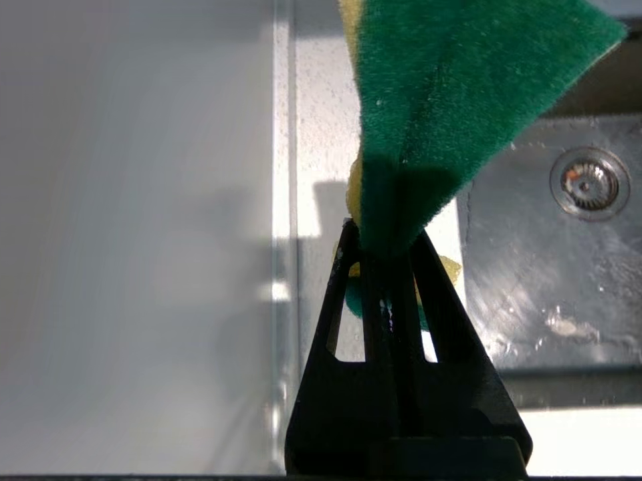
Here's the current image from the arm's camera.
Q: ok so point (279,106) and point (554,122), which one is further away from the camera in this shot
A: point (554,122)
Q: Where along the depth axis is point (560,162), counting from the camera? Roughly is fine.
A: 26 in
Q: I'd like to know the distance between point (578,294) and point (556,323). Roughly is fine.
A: 2 in
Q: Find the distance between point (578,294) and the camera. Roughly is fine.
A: 24 in
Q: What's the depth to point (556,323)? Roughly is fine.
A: 24 in
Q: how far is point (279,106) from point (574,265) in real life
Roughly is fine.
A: 19 in
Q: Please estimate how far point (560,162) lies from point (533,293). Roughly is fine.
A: 8 in
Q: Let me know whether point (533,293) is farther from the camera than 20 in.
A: yes
